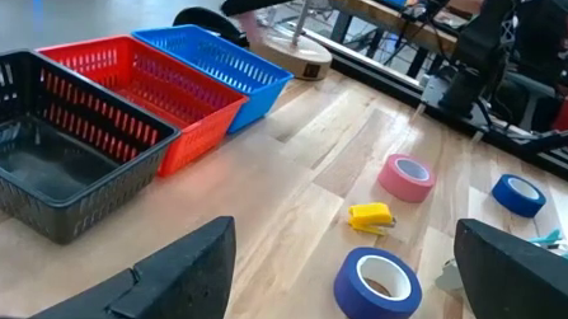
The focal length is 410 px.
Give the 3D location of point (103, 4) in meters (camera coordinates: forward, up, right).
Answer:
(3.210, 1.165, -1.351)

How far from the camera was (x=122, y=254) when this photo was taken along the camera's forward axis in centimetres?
28.2

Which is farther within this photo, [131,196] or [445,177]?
[445,177]

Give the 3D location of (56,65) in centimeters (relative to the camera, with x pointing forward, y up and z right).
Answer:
(34.1, 7.5, -18.1)

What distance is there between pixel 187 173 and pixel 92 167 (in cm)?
7.7

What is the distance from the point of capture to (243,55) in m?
0.52

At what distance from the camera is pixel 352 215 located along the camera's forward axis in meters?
0.38

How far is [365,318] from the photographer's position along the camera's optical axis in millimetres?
283

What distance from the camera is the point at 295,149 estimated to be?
473mm

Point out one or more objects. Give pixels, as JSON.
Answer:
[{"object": "blue tape roll", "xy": [378, 286]}]

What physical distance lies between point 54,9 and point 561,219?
3.17 metres

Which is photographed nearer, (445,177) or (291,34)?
(445,177)

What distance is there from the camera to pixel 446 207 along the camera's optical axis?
470mm

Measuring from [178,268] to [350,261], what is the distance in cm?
24.8

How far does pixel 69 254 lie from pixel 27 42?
2.55 meters

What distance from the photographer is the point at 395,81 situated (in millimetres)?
790

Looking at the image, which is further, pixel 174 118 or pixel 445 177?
pixel 445 177

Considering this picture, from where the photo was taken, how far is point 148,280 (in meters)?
0.07
